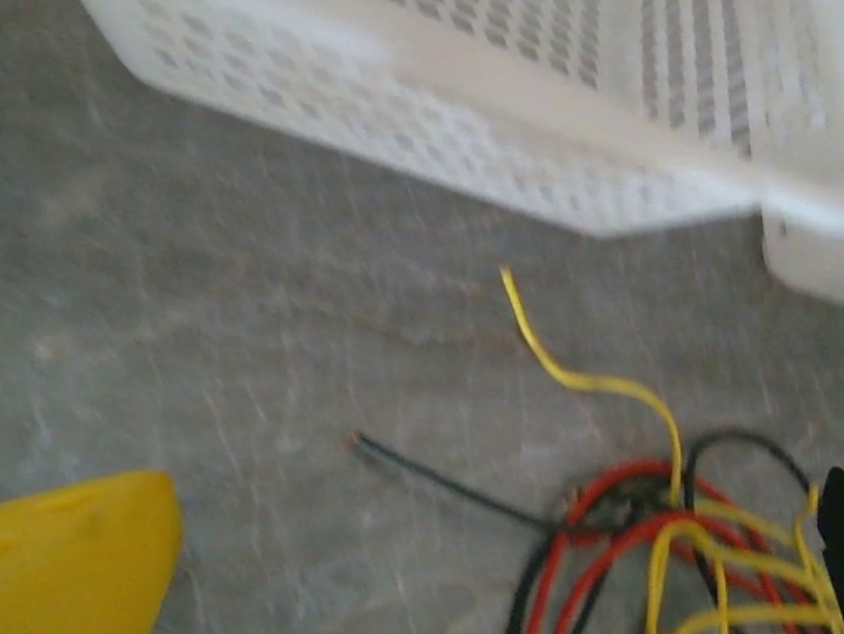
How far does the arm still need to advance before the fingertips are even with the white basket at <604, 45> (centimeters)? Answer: 25.9 centimeters ahead.
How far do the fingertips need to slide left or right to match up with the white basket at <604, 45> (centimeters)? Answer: 5.1 centimeters right or so.
